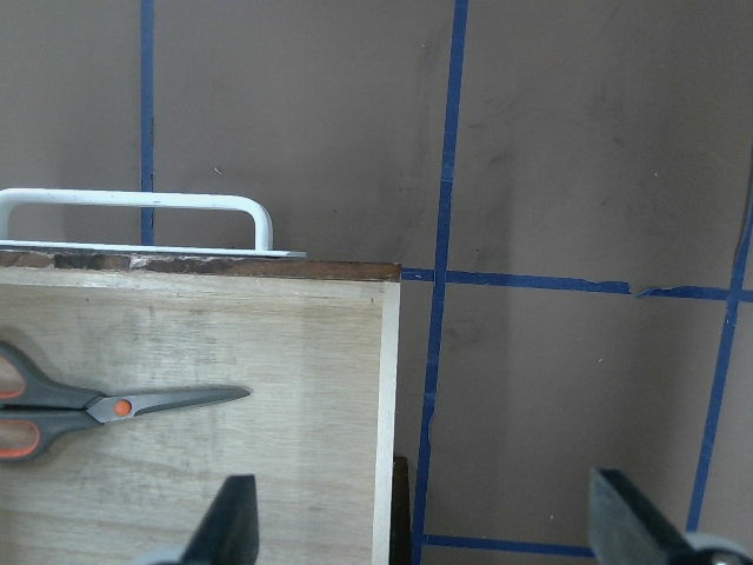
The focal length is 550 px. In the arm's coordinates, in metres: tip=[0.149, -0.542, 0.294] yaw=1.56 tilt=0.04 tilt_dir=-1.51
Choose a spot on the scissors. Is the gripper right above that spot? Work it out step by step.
Scissors: pixel (106, 406)
Where the gripper would land: (410, 317)
Error right in the image ≈ -0.193 m
Error up in the image ≈ -0.034 m
Image right, in the arm's axes = (cos(yaw), sin(yaw)) = (cos(1.56), sin(1.56)) = (0.011, 1.000)
Image up, in the arm's axes = (-sin(yaw), cos(yaw)) = (-1.000, 0.011)
Move = error right × image right + error up × image up = -0.193 × (0.011, 1.000) + (-0.034) × (-1.000, 0.011) = (0.032, -0.193) m
New position = tip + move = (0.149, -0.542) + (0.032, -0.193) = (0.181, -0.735) m
Distance to move = √(0.032² + (-0.193)²) = 0.196 m
Lined up (within 0.02 m)? 0.196 ≥ 0.02, so no
